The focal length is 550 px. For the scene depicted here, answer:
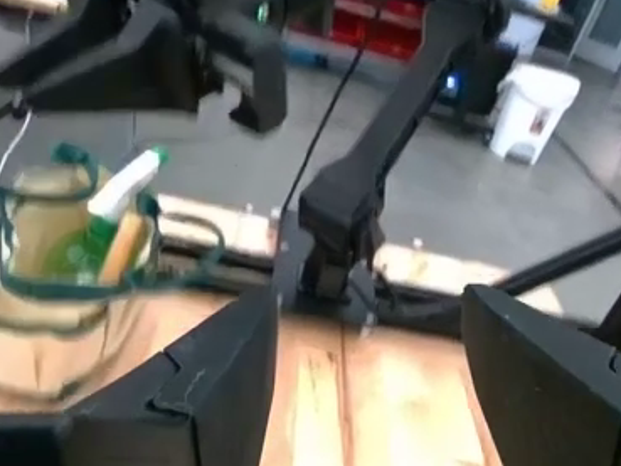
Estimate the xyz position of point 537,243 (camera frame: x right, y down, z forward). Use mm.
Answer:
(1190, 53, 2819)

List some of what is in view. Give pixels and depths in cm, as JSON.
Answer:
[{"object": "green spray bottle", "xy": [101, 222], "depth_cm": 48.3}]

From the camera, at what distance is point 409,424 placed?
0.537 meters

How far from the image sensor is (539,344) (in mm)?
76

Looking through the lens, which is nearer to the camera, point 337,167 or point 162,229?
point 337,167

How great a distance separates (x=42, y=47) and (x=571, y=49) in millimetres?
6107

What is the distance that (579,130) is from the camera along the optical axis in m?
4.901

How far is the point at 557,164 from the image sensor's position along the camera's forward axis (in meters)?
3.985

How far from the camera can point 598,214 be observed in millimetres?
3354

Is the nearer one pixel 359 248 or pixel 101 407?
pixel 101 407

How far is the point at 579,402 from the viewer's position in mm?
66

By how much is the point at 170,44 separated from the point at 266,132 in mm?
62

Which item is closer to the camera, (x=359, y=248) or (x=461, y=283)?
(x=359, y=248)

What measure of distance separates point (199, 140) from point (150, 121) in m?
0.306

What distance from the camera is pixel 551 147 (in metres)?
4.267

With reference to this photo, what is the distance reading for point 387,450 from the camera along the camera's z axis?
0.506 metres

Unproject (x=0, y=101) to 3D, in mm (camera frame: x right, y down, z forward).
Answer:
(-1559, -662, 2748)

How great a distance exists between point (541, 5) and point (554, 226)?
1.554 m
